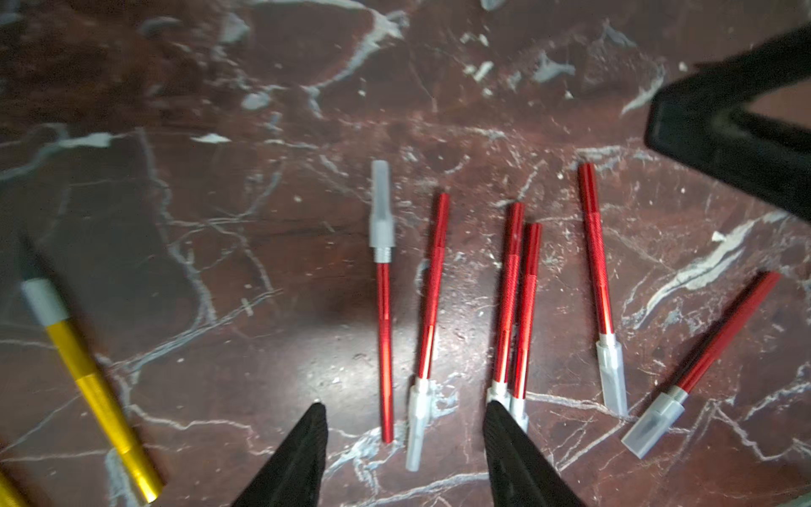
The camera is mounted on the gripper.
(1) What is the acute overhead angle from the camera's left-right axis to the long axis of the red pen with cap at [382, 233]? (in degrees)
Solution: 89
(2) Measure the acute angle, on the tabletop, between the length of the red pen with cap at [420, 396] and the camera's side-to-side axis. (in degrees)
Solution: 85
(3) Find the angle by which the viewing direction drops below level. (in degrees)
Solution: 80
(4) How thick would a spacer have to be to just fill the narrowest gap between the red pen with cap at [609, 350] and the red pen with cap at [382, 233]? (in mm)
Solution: 108
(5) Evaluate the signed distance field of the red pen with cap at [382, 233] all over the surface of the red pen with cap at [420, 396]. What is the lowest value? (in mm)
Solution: 9
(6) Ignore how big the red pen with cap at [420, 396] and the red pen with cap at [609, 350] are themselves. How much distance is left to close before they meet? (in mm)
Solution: 79
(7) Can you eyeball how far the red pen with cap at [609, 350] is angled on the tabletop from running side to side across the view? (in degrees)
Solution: 79
